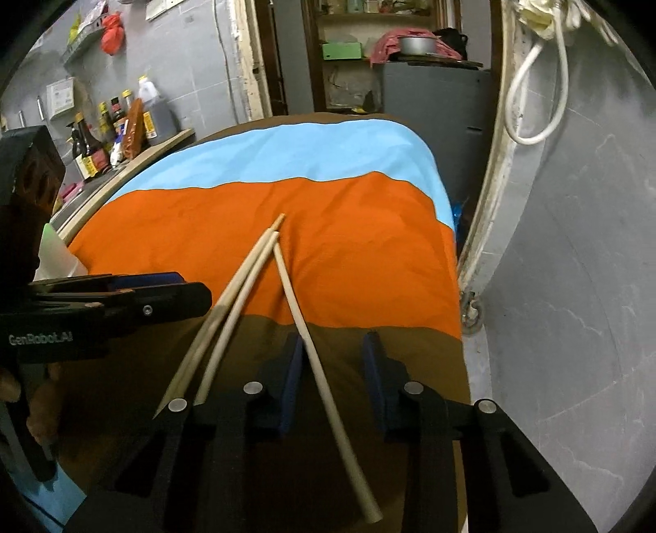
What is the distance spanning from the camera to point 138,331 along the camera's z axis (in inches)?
5.26

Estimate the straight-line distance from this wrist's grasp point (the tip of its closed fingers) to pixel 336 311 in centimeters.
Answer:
2.1

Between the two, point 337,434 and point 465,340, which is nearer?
point 337,434

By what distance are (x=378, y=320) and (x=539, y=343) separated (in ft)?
2.237

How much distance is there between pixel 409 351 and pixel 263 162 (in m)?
0.260

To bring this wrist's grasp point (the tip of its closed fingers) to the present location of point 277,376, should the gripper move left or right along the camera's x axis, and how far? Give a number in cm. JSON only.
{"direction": "left", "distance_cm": 2.0}

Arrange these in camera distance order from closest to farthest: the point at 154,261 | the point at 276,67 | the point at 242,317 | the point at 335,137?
the point at 242,317 < the point at 154,261 < the point at 335,137 < the point at 276,67

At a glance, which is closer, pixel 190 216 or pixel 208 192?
pixel 190 216

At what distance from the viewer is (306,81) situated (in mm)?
1415

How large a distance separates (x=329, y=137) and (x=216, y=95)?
54.3 centimetres

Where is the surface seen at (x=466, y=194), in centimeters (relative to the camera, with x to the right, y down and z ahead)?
(65.1, -38.5, 103.1)

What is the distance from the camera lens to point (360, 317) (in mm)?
140

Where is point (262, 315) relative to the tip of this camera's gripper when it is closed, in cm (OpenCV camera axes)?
(-4.1, -1.3, 1.4)

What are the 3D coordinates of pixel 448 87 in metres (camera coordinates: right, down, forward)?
(0.464, -0.732, 0.696)

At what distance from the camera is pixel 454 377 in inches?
4.50

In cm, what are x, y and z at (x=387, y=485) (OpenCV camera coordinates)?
(2.4, 8.9, 7.7)

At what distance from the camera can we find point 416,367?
0.116 meters

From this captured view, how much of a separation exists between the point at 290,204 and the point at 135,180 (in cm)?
34.0

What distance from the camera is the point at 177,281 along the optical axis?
15.6 cm

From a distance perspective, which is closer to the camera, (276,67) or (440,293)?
(440,293)

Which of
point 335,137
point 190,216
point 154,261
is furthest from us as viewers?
point 335,137

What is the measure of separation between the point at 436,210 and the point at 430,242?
79mm

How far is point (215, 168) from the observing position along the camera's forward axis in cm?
28.7

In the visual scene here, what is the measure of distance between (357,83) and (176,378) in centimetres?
198.7

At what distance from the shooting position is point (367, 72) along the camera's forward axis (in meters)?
1.362

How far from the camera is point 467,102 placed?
0.728m

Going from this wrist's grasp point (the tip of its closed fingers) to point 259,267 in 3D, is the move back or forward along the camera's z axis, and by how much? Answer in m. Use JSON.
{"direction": "forward", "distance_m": 0.036}
